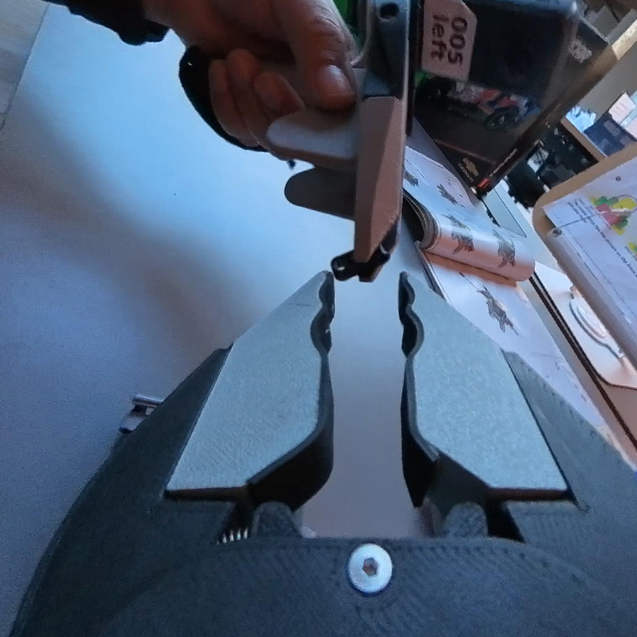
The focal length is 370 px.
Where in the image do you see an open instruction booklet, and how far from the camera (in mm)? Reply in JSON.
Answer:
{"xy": [467, 233], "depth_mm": 401}

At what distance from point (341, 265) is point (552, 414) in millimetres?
93

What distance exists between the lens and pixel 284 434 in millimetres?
74

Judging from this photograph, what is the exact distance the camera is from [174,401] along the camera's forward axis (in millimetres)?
85

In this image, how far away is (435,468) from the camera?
67 millimetres

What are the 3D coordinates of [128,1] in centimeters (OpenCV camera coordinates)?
(-9.5, -16.3, 20.5)

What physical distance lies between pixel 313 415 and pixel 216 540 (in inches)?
1.05

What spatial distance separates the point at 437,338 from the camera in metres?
0.096

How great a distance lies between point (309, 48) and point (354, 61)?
22 millimetres

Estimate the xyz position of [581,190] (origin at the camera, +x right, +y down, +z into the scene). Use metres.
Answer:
(0.379, -0.183, 0.483)

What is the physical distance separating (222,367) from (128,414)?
9.7 centimetres

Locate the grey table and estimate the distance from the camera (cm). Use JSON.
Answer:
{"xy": [116, 252], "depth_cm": 22.1}

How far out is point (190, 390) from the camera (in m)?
0.087

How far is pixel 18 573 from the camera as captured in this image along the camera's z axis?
0.443ft

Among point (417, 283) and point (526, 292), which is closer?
point (417, 283)

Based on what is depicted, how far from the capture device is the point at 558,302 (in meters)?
0.531

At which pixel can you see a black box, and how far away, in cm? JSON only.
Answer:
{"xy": [472, 138], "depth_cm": 62.6}

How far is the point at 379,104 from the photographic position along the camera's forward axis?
0.141m

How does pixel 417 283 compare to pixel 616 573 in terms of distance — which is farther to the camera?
pixel 417 283
